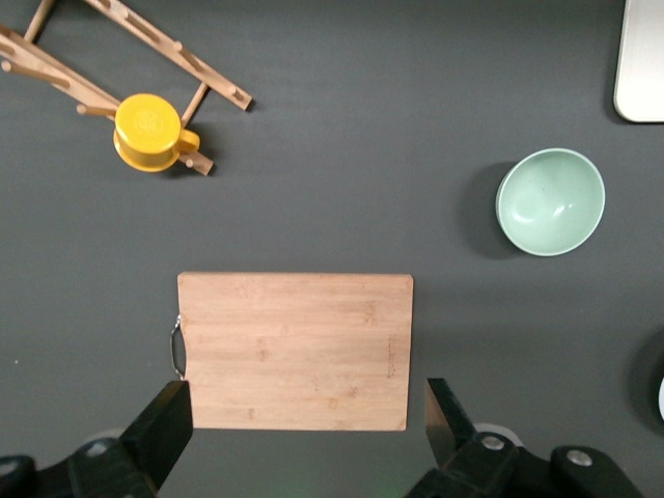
From where this photo was taken, how far away is the wooden cutting board at (296,350) in cm? Answer in a sentence.
The depth is 58.5 cm.

how far away is the yellow cup at (150,131) from the pale green bowl at (550,202)
(Unit: cm) Tell me briefly.
Roughly 51.5 cm in a straight line.

how far away is pixel (617,422) from the wooden peg rack at (162,40)
(Unit: cm) Tell me briefly.
Just about 84.1 cm.

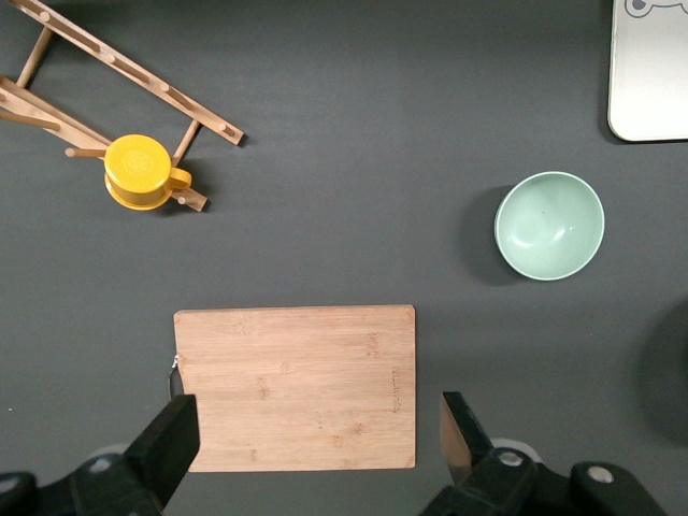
From where this photo was taken, how far away is pixel (58,330) in cm? Answer in a sentence.
The depth is 59.0 cm.

how far away is pixel (108,460) from pixel (24,381)
(Unit: cm) Tell me briefly.
Roughly 65.2 cm in a straight line.

how far away is pixel (428,306) from pixel (405,57)
(Unit: cm) Tell me briefly.
Just about 33.5 cm.

